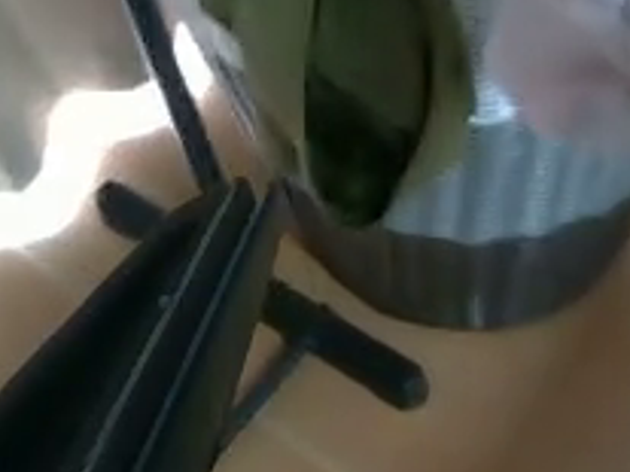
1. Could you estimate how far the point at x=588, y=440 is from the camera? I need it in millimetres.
868 millimetres from the camera.
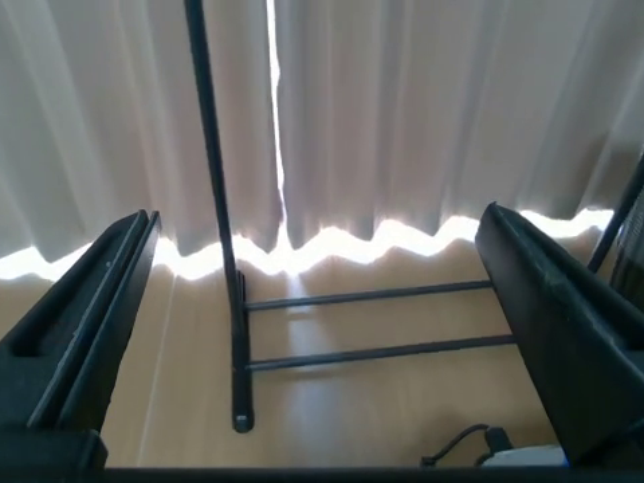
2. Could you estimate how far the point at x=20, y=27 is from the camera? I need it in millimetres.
781 millimetres from the camera.
